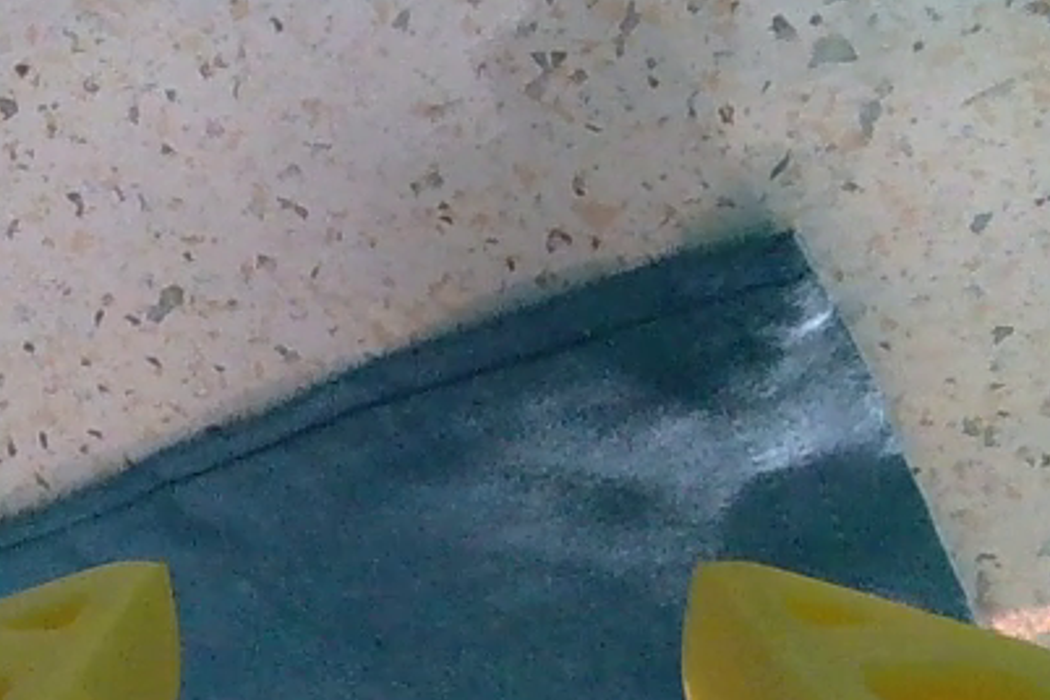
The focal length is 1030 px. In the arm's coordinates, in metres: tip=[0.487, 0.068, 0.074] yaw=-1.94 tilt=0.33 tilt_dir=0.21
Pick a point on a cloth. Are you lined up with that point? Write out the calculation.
Cloth: pixel (429, 560)
Spot straight below the gripper: (500, 401)
Error right in the image ≈ -0.011 m
Error up in the image ≈ -0.027 m
Image right, in the arm's axes = (cos(yaw), sin(yaw)) = (cos(-1.94), sin(-1.94)) = (-0.361, -0.933)
Image up, in the arm's axes = (-sin(yaw), cos(yaw)) = (0.933, -0.361)
Move = error right × image right + error up × image up = -0.011 × (-0.361, -0.933) + (-0.027) × (0.933, -0.361) = (-0.021, 0.020) m
Goal = tip + move = (0.487, 0.068) + (-0.021, 0.020) = (0.466, 0.088) m
Length of the move = √((-0.021)² + 0.020²) = 0.029 m
Lined up (within 0.02 m)? 0.029 ≥ 0.02, so no
